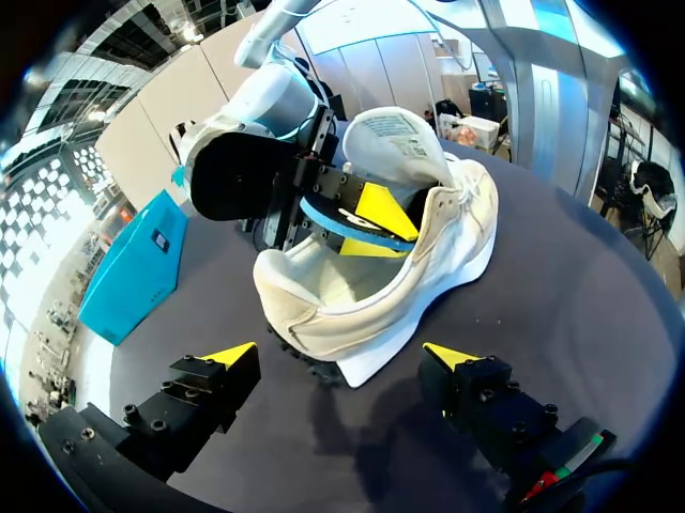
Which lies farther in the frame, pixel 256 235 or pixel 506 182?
pixel 256 235

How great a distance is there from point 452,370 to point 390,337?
0.309 ft

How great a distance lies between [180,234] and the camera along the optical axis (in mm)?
500

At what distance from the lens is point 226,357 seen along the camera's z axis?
3.37 inches

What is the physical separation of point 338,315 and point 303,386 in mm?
112

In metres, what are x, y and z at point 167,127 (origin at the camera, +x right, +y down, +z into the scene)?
(-1.638, -1.270, 1.377)

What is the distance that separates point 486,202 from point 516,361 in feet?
0.497

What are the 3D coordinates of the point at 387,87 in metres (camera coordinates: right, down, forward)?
(0.514, -1.899, 1.881)

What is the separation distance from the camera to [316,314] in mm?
117

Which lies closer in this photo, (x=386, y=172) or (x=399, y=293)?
(x=399, y=293)

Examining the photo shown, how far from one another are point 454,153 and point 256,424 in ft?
1.669

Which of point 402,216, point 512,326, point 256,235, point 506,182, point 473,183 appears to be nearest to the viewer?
point 402,216

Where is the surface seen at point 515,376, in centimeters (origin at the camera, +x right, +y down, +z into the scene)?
(14.2, 9.4, 12.5)

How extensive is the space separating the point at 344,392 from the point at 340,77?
2416mm

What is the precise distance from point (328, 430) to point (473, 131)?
2363 mm

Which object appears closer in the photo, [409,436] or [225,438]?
[409,436]

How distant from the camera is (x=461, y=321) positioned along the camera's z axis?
17.6 centimetres

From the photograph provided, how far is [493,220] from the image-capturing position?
0.186 metres

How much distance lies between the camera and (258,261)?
0.399 ft

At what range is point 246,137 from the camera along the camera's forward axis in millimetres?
129

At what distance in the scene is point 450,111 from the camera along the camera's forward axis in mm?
1877

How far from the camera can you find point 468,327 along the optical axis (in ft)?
0.559

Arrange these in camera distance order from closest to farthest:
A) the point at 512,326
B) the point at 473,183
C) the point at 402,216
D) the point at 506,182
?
the point at 402,216, the point at 512,326, the point at 473,183, the point at 506,182
